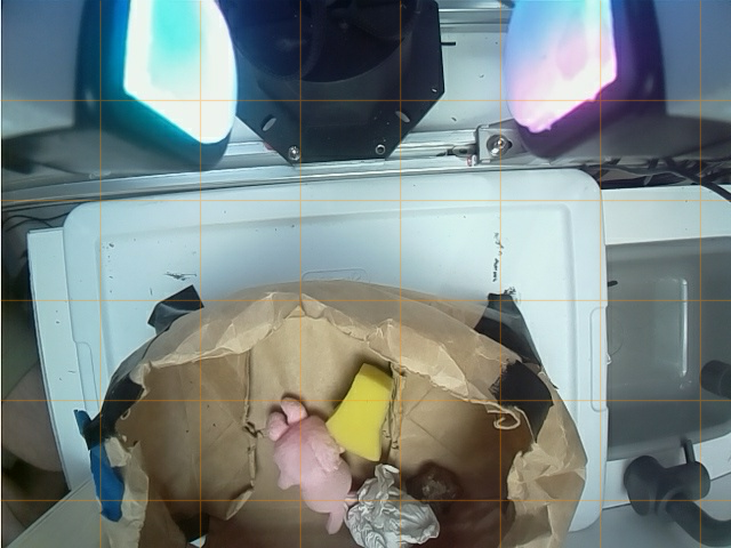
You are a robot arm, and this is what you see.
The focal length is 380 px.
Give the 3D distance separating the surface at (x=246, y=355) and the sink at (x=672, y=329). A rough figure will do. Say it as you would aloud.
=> Three hundred fifty-eight millimetres.
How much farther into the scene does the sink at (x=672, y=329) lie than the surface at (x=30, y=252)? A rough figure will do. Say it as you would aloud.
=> Fifty-one millimetres.
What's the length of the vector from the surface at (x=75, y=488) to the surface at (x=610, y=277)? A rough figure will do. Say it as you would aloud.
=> Four hundred fifty-six millimetres.
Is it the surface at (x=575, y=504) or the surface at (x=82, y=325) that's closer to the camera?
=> The surface at (x=575, y=504).
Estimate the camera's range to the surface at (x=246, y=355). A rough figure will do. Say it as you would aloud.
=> Two hundred sixty-four millimetres.
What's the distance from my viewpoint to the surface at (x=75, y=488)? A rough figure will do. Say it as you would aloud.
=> Two hundred sixty-one millimetres.
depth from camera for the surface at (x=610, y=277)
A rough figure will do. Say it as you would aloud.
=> Three hundred millimetres.
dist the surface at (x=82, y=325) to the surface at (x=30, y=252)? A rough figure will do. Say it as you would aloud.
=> Seventy-two millimetres.
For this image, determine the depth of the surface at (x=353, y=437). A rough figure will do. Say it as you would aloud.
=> Two hundred fifty-three millimetres.
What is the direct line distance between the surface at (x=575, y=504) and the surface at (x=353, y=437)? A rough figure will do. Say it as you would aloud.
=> One hundred thirty-eight millimetres.
